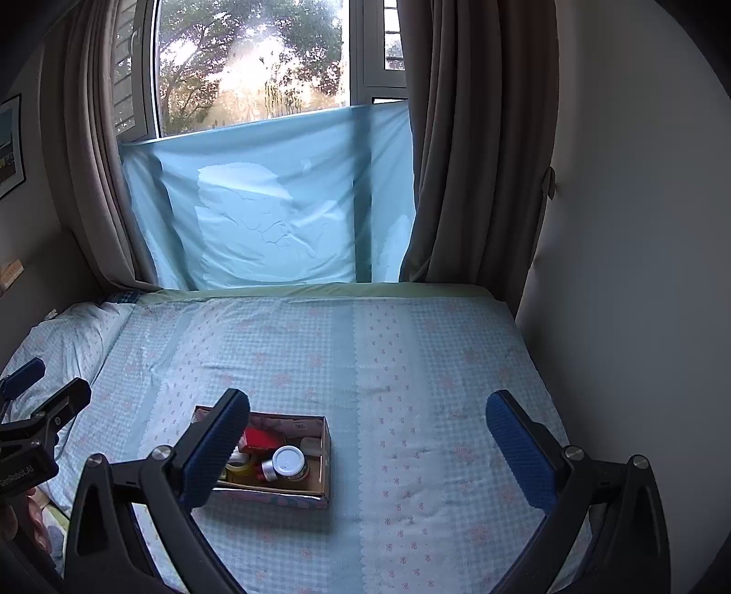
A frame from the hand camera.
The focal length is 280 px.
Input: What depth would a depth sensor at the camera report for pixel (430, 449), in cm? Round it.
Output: Around 56 centimetres.
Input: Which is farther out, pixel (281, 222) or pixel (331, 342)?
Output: Pixel (281, 222).
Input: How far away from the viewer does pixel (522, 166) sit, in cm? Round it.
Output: Around 72 centimetres.
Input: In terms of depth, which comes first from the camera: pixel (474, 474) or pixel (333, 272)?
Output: Pixel (474, 474).
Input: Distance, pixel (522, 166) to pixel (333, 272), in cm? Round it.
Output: Around 91 centimetres.
